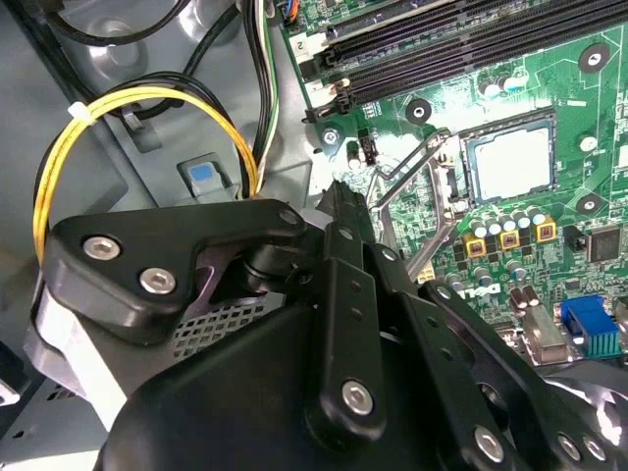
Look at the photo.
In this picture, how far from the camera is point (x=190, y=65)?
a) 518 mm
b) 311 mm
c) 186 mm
c
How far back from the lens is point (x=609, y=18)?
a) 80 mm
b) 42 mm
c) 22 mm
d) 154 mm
d
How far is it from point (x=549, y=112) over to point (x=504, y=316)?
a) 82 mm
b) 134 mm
b
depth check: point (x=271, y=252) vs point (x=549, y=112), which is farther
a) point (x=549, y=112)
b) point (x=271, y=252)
a
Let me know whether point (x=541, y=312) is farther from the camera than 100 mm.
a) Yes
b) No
a
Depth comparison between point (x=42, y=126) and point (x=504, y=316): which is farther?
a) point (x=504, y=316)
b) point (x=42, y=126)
a
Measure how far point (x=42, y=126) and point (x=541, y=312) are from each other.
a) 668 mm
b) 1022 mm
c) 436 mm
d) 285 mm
d
